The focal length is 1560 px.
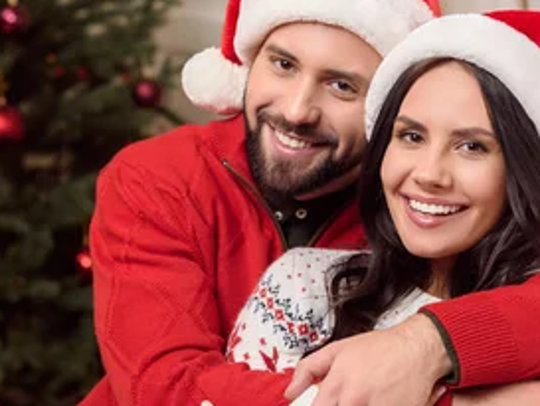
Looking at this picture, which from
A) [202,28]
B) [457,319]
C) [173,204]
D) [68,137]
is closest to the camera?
[457,319]

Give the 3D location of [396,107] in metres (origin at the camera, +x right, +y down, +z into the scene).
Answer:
(0.15, -0.11, 1.81)

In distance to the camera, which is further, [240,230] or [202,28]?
[202,28]

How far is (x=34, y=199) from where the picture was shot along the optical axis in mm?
3425

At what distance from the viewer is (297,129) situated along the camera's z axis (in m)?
2.00

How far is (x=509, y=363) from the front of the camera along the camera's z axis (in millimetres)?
1629

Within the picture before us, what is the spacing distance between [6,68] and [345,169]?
146 centimetres

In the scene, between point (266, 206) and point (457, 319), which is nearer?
point (457, 319)

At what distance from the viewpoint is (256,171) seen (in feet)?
6.72

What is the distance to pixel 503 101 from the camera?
1705 millimetres

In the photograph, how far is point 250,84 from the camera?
209 centimetres

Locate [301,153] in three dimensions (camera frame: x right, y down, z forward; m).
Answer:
(0.04, -0.06, 2.02)

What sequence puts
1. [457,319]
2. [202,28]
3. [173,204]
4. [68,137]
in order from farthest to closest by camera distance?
1. [202,28]
2. [68,137]
3. [173,204]
4. [457,319]

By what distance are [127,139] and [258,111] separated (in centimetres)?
152

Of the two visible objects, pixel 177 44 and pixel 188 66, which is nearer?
pixel 188 66

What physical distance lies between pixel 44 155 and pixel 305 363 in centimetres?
194

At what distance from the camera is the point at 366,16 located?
6.63ft

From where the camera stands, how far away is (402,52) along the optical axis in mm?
1788

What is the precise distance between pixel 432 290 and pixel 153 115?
5.95ft

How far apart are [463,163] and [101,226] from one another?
0.55 m

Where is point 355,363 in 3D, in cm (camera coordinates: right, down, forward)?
(9, 17, 162)

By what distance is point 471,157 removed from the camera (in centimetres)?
172

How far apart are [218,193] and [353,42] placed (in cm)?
26
